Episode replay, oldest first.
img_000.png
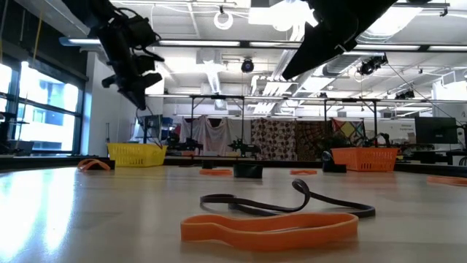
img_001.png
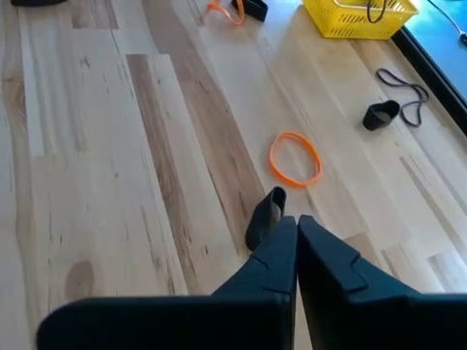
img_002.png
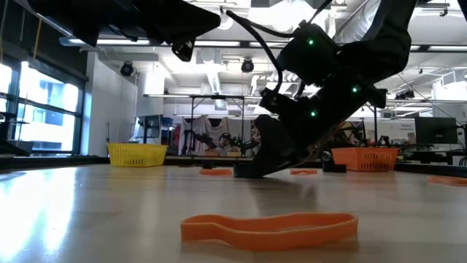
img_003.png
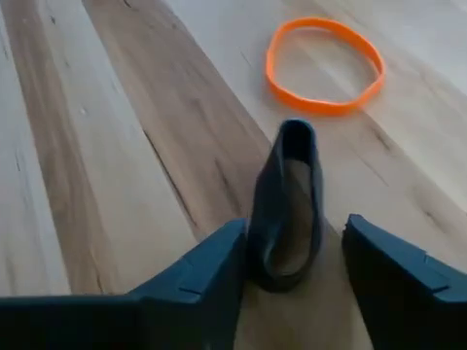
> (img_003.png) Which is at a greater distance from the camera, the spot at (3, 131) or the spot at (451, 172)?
The spot at (3, 131)
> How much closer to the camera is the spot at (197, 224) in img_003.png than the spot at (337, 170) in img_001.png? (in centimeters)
20.1 cm
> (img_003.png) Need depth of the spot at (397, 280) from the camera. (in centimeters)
6.5 cm
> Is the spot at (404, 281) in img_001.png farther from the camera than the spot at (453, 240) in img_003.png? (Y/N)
Y
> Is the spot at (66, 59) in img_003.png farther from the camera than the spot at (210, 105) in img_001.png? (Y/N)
N
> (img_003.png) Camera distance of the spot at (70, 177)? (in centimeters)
13.6 cm
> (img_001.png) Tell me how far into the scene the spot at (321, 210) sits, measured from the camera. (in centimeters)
29.1 cm
